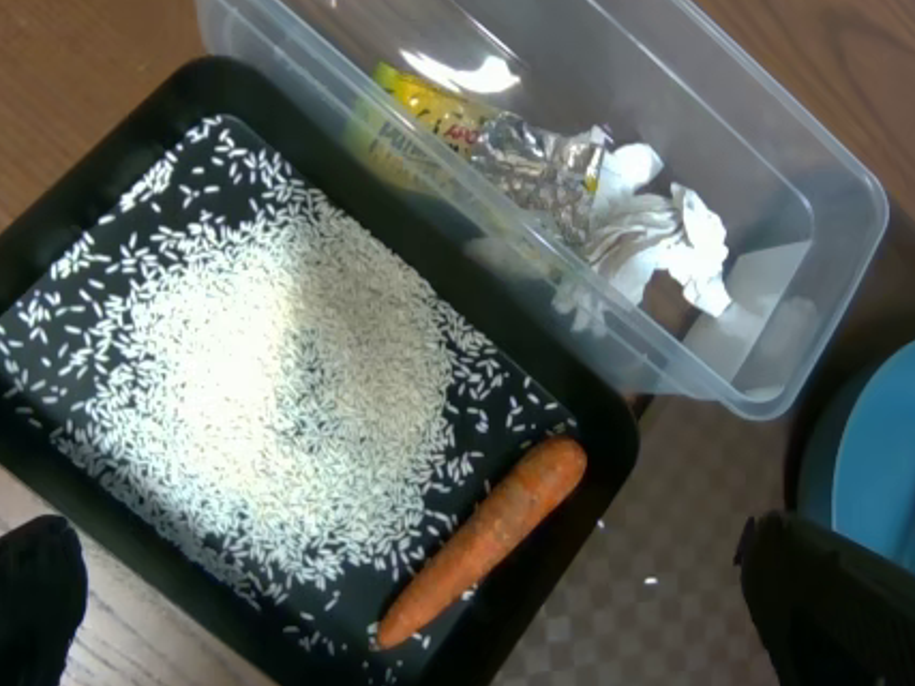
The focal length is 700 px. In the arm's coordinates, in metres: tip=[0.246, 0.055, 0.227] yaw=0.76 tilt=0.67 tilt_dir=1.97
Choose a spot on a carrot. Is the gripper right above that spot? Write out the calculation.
Carrot: pixel (534, 487)
Going straight down, the gripper lands at: (267, 459)
Error right in the image ≈ 0.120 m
Error up in the image ≈ -0.012 m
Image right, in the arm's axes = (cos(yaw), sin(yaw)) = (cos(0.76), sin(0.76)) = (0.725, 0.689)
Image up, in the arm's axes = (-sin(yaw), cos(yaw)) = (-0.689, 0.725)
Move = error right × image right + error up × image up = 0.120 × (0.725, 0.689) + (-0.012) × (-0.689, 0.725) = (0.095, 0.074) m
New position = tip + move = (0.246, 0.055) + (0.095, 0.074) = (0.341, 0.129) m
Length of the move = √(0.095² + 0.074²) = 0.120 m
Lined up (within 0.02 m)? 0.120 ≥ 0.02, so no
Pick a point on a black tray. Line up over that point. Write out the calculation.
Black tray: pixel (215, 88)
Going straight down, the gripper lands at: (267, 459)
Error right in the image ≈ -0.032 m
Error up in the image ≈ 0.168 m
Image right, in the arm's axes = (cos(yaw), sin(yaw)) = (cos(0.76), sin(0.76)) = (0.725, 0.689)
Image up, in the arm's axes = (-sin(yaw), cos(yaw)) = (-0.689, 0.725)
Move = error right × image right + error up × image up = -0.032 × (0.725, 0.689) + 0.168 × (-0.689, 0.725) = (-0.139, 0.100) m
New position = tip + move = (0.246, 0.055) + (-0.139, 0.100) = (0.107, 0.155) m
Length of the move = √((-0.139)² + 0.100²) = 0.171 m
Lined up before moving (within 0.02 m)? 0.171 ≥ 0.02, so no
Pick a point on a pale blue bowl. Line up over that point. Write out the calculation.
Pale blue bowl: pixel (877, 459)
Going straight down, the gripper lands at: (267, 459)
Error right in the image ≈ 0.343 m
Error up in the image ≈ -0.003 m
Image right, in the arm's axes = (cos(yaw), sin(yaw)) = (cos(0.76), sin(0.76)) = (0.725, 0.689)
Image up, in the arm's axes = (-sin(yaw), cos(yaw)) = (-0.689, 0.725)
Move = error right × image right + error up × image up = 0.343 × (0.725, 0.689) + (-0.003) × (-0.689, 0.725) = (0.251, 0.234) m
New position = tip + move = (0.246, 0.055) + (0.251, 0.234) = (0.497, 0.289) m
Length of the move = √(0.251² + 0.234²) = 0.343 m
Lined up before moving (within 0.02 m)? 0.343 ≥ 0.02, so no
